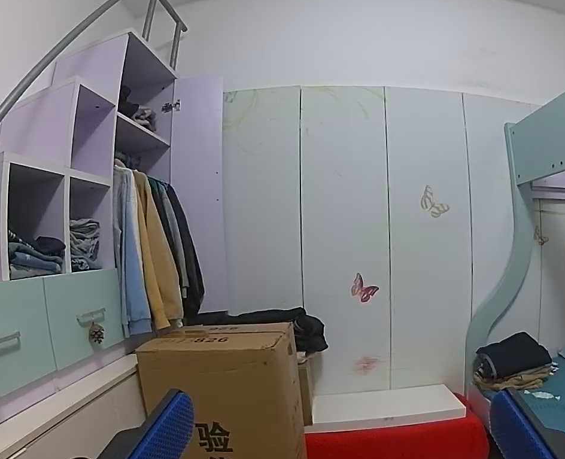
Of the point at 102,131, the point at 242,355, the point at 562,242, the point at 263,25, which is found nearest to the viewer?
the point at 242,355

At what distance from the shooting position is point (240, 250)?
5.681 ft

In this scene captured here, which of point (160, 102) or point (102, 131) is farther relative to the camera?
point (160, 102)

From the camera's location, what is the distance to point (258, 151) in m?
1.756

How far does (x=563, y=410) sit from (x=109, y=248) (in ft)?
5.753

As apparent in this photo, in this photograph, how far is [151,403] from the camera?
3.244 ft

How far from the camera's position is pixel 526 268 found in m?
1.521

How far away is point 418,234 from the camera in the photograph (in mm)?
1637

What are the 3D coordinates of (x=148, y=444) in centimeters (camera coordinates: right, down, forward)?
(-3.9, 5.5, 8.3)

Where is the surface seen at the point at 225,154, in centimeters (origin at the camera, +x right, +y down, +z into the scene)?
(-28.0, -36.6, 177.3)

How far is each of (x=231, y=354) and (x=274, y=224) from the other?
856mm

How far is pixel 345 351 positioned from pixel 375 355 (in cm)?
14.4

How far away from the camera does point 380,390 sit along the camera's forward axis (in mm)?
1601

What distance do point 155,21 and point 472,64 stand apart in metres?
1.794

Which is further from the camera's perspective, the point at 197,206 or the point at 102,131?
the point at 197,206

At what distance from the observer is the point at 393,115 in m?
1.690

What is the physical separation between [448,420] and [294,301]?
2.850 ft

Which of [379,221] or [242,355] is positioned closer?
[242,355]

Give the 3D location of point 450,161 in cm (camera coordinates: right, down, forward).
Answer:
(79.2, -34.9, 163.7)

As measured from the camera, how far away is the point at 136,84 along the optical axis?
5.428 feet

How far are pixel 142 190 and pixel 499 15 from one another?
2122mm

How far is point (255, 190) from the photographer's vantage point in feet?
5.721

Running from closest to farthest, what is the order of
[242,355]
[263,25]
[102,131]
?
[242,355] < [102,131] < [263,25]
